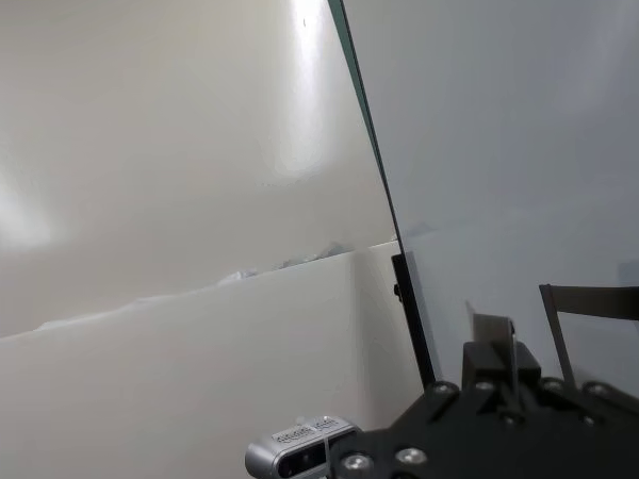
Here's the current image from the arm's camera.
Determine the additional camera distance of the spot at 174,218 over the spot at 536,149. In metres, please.
Compared with the spot at 536,149, the spot at 174,218 is farther from the lens by 1.0 meters.
